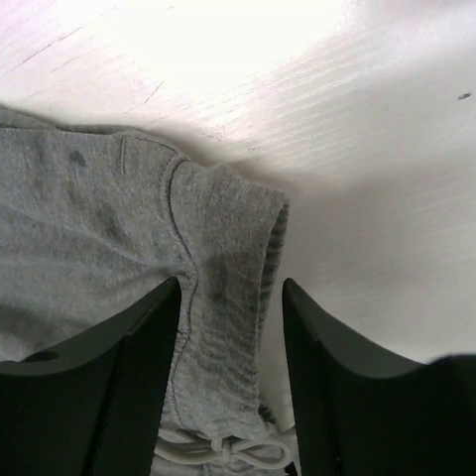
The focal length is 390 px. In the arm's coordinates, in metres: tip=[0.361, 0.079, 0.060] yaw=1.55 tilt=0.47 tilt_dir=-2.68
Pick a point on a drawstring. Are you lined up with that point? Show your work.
Drawstring: at (198, 450)
Spot straight below the gripper: (240, 265)
Error right in the image ≈ -0.026 m
Error up in the image ≈ -0.134 m
Image right, in the arm's axes = (cos(yaw), sin(yaw)) = (cos(1.55), sin(1.55)) = (0.021, 1.000)
Image up, in the arm's axes = (-sin(yaw), cos(yaw)) = (-1.000, 0.021)
Move = error right × image right + error up × image up = -0.026 × (0.021, 1.000) + (-0.134) × (-1.000, 0.021) = (0.133, -0.029) m
Goal = tip + move = (0.361, 0.079) + (0.133, -0.029) = (0.494, 0.050) m
Length of the move = √(0.133² + (-0.029)²) = 0.136 m
Lined up (within 0.02 m)? 0.136 ≥ 0.02, so no
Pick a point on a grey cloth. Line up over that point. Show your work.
Grey cloth: at (58, 223)
Spot straight below the gripper: (240, 265)
Error right in the image ≈ -0.094 m
Error up in the image ≈ 0.005 m
Image right, in the arm's axes = (cos(yaw), sin(yaw)) = (cos(1.55), sin(1.55)) = (0.021, 1.000)
Image up, in the arm's axes = (-sin(yaw), cos(yaw)) = (-1.000, 0.021)
Move = error right × image right + error up × image up = -0.094 × (0.021, 1.000) + 0.005 × (-1.000, 0.021) = (-0.007, -0.094) m
Goal = tip + move = (0.361, 0.079) + (-0.007, -0.094) = (0.354, -0.015) m
Length of the move = √((-0.007)² + (-0.094)²) = 0.094 m
Lined up to begin with (within 0.02 m)? 0.094 ≥ 0.02, so no
